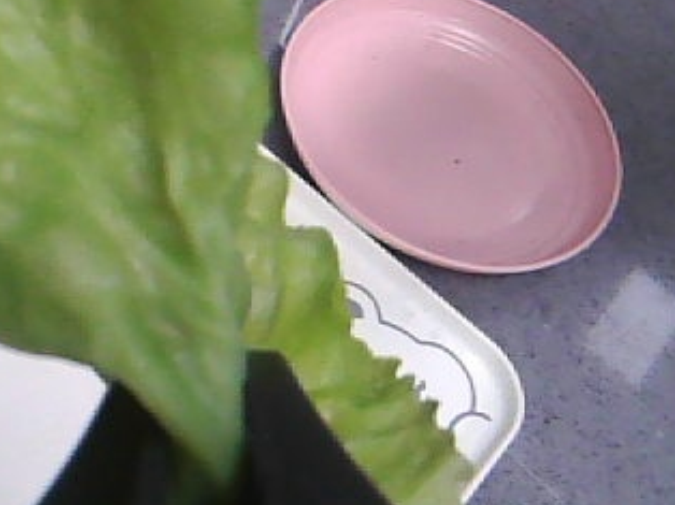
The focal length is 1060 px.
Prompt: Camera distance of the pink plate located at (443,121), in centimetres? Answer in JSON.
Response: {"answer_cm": 61.1}

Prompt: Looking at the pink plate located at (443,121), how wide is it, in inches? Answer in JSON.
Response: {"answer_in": 7.7}

